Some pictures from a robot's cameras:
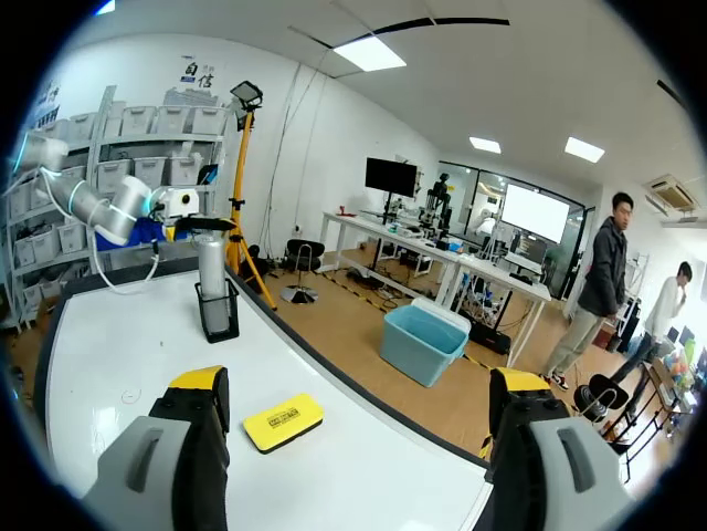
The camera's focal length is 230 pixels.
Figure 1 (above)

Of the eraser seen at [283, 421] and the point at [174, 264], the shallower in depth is the eraser seen at [283, 421].
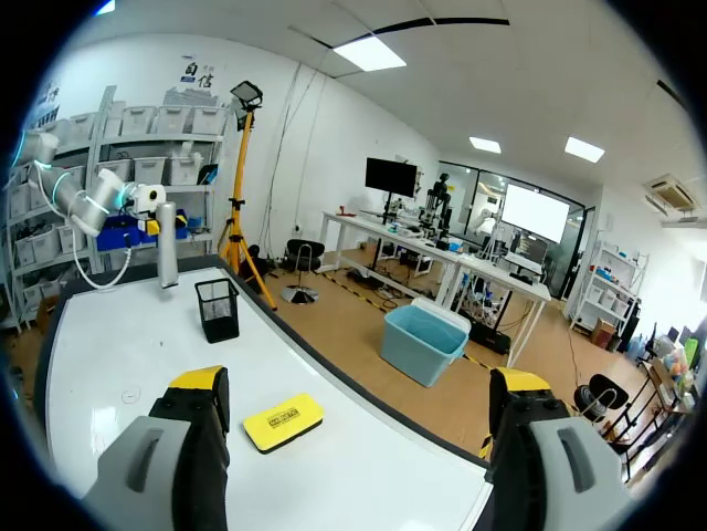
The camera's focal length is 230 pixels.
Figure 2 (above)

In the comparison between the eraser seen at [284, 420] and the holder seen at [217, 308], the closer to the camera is the eraser.
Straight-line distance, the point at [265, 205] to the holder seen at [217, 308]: 2.46m.
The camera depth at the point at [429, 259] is 3.78m.
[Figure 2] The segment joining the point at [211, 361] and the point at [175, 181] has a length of 1.74m.
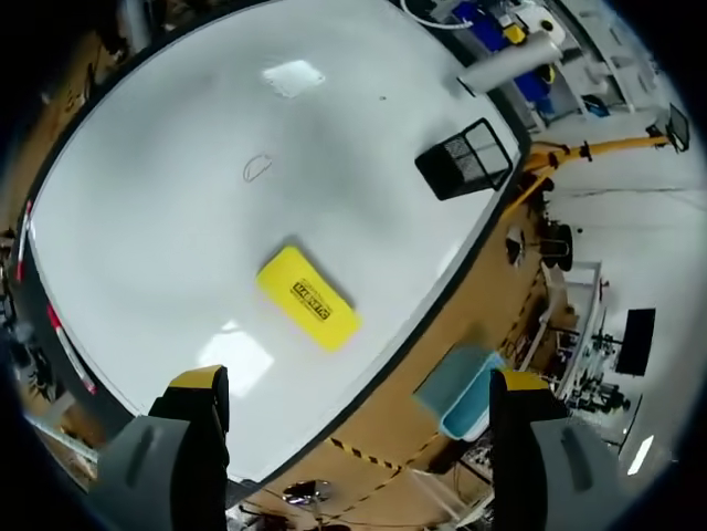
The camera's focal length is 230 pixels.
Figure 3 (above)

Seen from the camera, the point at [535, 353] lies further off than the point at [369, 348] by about 1.76m.
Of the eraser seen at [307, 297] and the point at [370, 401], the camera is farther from the point at [370, 401].
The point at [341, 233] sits 0.25m from the camera.
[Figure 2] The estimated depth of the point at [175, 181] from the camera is 1.29m.
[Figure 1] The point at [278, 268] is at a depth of 2.70m.
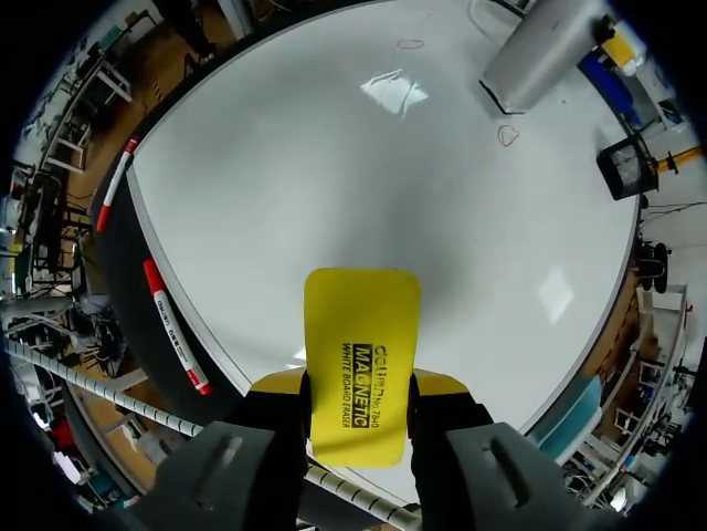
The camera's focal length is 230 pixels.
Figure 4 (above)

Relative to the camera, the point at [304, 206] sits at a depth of 0.17m.
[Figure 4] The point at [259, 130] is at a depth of 0.17m.
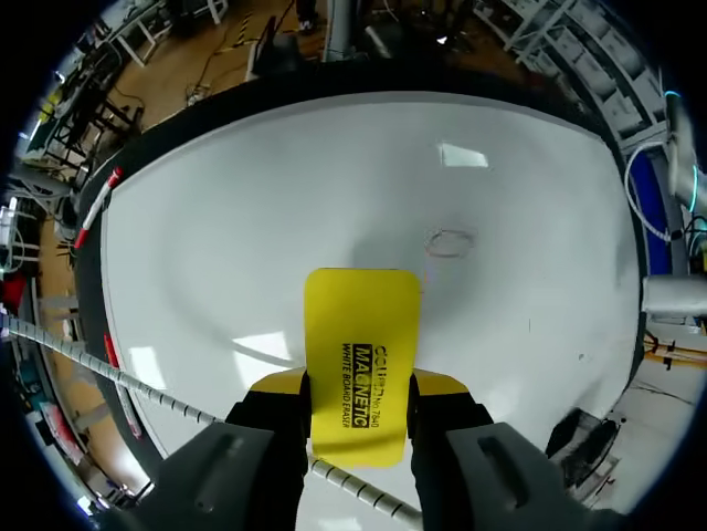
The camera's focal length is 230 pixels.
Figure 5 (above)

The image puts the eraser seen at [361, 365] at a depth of 0.09m.
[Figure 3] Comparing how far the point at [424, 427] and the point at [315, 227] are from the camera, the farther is the point at [424, 427].
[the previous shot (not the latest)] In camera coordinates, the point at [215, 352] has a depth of 0.17m.
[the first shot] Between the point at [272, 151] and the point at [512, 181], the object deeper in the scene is the point at [512, 181].
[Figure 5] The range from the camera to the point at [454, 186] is 0.18m.
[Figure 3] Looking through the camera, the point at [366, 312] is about 0.27m away.
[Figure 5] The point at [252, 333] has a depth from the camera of 0.16m.
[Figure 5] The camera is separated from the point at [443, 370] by 0.17m.
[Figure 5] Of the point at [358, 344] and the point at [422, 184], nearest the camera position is the point at [358, 344].
